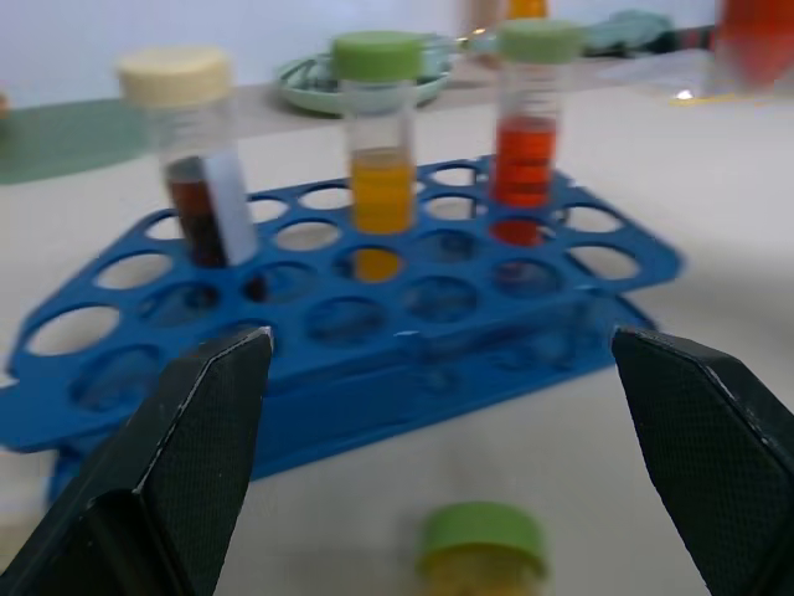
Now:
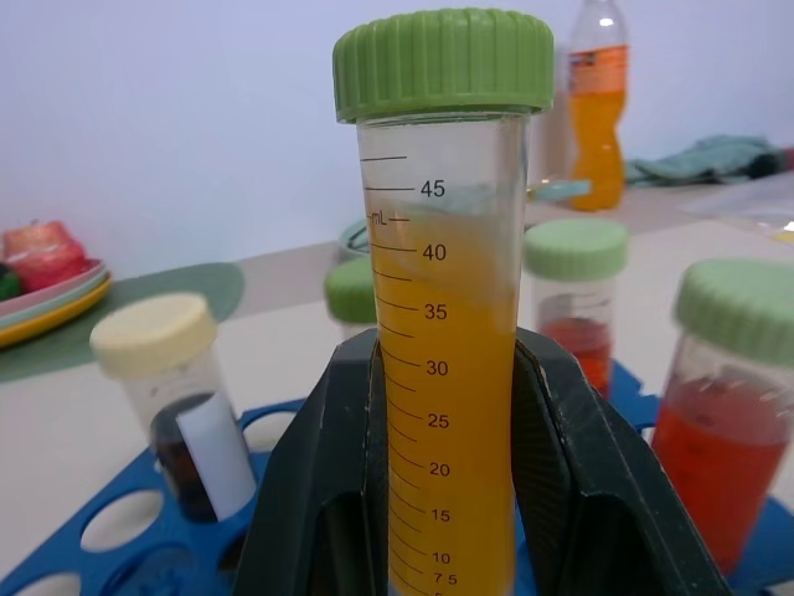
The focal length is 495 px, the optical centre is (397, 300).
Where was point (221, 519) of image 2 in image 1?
[233, 266]
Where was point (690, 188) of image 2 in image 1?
[603, 59]
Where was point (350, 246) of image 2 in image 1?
[284, 85]
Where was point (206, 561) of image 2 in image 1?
[230, 290]
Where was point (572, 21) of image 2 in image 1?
out of view
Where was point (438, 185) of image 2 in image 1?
out of view
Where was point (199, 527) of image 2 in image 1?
[213, 271]
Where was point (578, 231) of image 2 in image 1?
[550, 20]
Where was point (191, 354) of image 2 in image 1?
[212, 97]
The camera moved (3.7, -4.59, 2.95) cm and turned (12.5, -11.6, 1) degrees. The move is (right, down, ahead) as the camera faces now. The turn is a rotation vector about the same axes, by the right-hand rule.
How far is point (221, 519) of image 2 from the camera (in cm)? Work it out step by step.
Same point in image 1: (233, 266)
Lens distortion: small
Without the rotation = (233, 266) rotated by (-12.5, 11.6, -1) degrees = (338, 376)
Shift in y = 376 - 519 = -143 px
Pixels from centre = 376 - 300 = 76 px
Depth = (focal length * move down - pixels from centre * move ahead) / shift = (495 * (-4.59) - 76 * 2.95) / (-143) = (-2272.05 - 224.2) / (-143) = -2496.25 / (-143) = 17.5 cm
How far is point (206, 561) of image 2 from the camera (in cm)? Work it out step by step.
Same point in image 1: (230, 290)
Lens distortion: small
Without the rotation = (230, 290) rotated by (-12.5, 11.6, -1) degrees = (335, 400)
Shift in y = 400 - 561 = -161 px
Pixels from centre = 400 - 300 = 100 px
Depth = (focal length * move down - pixels from centre * move ahead) / shift = (495 * (-4.59) - 100 * 2.95) / (-161) = (-2272.05 - 295) / (-161) = -2567.05 / (-161) = 15.9 cm
